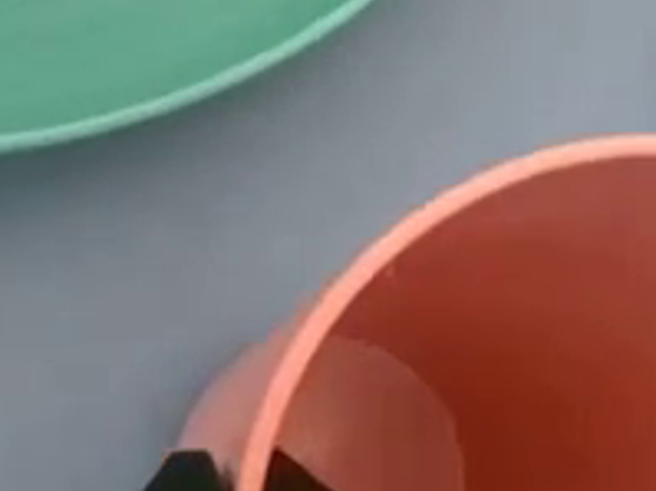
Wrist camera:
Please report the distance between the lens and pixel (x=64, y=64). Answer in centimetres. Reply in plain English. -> 17.9 cm from the camera.
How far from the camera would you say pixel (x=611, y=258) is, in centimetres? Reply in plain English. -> Approximately 13.0 cm.
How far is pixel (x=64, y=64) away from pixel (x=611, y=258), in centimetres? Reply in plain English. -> roughly 9.6 cm
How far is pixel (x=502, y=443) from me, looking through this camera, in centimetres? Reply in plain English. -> Approximately 17.6 cm.
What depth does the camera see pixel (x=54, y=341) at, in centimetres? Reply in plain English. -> 18.7 cm.
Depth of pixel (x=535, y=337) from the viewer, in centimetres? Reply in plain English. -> It's roughly 15.3 cm from the lens.
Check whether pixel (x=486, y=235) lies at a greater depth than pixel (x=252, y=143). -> No.
